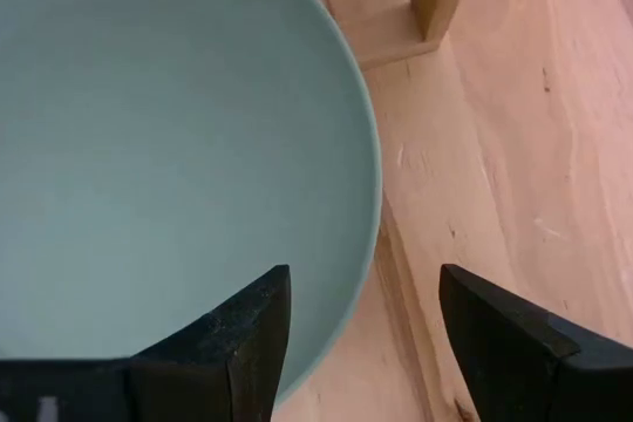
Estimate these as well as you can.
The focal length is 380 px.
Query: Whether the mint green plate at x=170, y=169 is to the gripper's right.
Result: no
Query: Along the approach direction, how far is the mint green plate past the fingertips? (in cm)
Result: roughly 6.4 cm
